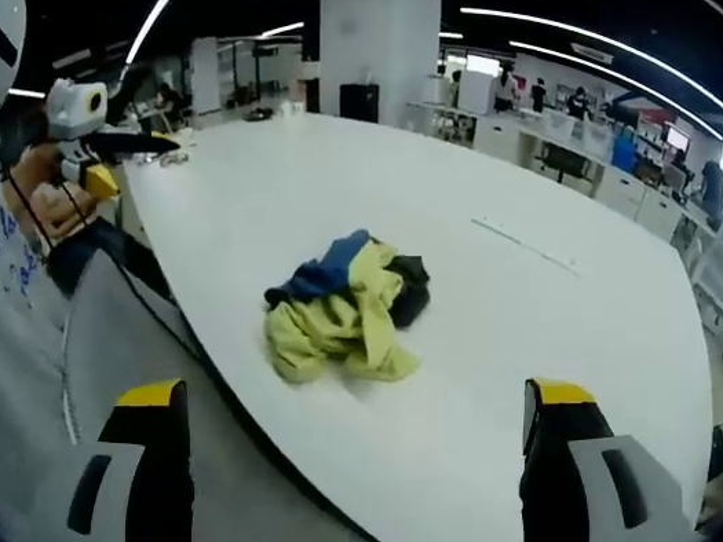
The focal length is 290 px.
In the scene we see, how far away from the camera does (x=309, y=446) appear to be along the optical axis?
0.830 ft

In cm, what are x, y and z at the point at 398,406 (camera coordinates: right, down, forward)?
(4.1, 14.8, 29.2)

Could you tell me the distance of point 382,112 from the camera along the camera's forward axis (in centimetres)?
274.1

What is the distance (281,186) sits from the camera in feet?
2.378

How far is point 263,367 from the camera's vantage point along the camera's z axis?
0.322 metres

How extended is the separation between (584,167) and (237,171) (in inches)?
129.63

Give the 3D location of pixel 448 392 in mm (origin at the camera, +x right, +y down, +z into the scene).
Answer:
(100, 141, 305)

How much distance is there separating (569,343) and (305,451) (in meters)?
0.389

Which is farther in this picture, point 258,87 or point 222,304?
point 258,87

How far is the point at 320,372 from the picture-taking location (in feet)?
1.050

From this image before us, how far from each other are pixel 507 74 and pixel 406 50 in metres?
2.254

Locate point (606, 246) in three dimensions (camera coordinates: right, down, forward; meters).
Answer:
(0.651, -0.054, 0.569)

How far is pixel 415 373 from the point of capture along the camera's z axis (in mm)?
325

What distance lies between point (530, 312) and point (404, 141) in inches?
37.39

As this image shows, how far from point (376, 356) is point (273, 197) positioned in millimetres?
512

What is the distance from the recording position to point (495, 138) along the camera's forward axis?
2090 millimetres

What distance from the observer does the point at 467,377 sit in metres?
0.320

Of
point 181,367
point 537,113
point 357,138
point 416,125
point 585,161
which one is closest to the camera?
point 181,367

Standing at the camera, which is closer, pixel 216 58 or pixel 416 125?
pixel 416 125

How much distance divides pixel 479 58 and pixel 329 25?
2930 mm

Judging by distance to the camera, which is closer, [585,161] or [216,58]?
[585,161]

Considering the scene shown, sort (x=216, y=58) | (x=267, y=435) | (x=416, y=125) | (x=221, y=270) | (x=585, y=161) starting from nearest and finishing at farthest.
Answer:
(x=267, y=435) < (x=221, y=270) < (x=585, y=161) < (x=416, y=125) < (x=216, y=58)

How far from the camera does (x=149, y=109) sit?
3.757 meters
